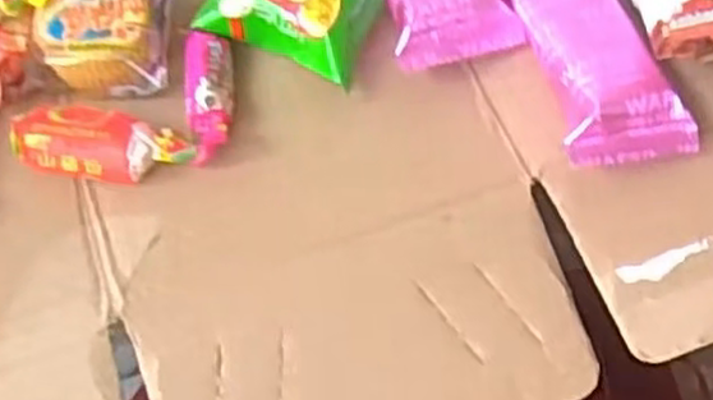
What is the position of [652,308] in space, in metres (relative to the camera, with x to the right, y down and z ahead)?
(0.093, 0.034, 0.297)

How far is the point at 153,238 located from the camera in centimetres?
31.4

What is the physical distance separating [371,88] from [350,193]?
0.04m

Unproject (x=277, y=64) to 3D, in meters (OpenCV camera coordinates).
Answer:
(-0.028, -0.048, 0.349)

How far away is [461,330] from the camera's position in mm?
306

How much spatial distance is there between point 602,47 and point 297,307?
0.432 ft

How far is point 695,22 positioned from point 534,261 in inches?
3.51

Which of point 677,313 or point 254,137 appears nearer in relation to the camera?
point 677,313

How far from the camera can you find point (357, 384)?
30.0 centimetres

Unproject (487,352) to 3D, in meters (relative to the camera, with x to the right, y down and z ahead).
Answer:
(0.042, 0.049, 0.305)

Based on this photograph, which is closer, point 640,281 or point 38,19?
point 640,281

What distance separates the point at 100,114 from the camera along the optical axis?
322 mm

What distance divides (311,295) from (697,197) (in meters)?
0.13

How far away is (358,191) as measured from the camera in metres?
0.32

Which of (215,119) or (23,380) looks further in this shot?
(215,119)

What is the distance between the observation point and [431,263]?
31.0 cm

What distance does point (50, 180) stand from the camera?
323mm

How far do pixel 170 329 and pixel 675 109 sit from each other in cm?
17.5

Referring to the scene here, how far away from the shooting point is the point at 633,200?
313mm

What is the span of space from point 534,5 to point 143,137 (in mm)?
139

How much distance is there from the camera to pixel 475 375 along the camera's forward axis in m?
0.30
